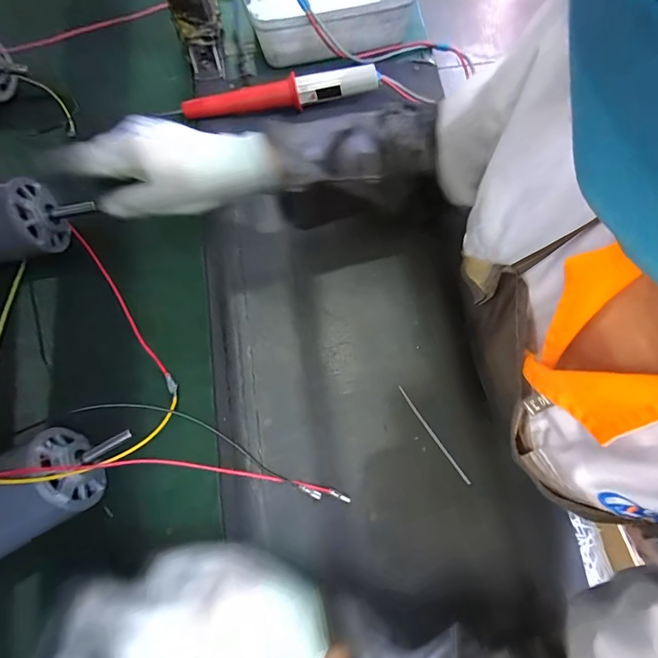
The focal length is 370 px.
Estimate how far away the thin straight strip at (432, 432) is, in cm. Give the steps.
Edges: (398, 387), (470, 485)
Physical size: about 13.1 cm
Apparent size = sqrt((470 - 398)^2 + (485 - 387)^2) = 122 px
Depth = focal length * physical size / apparent size = 370 * 13.1 / 122 = 39.7 cm
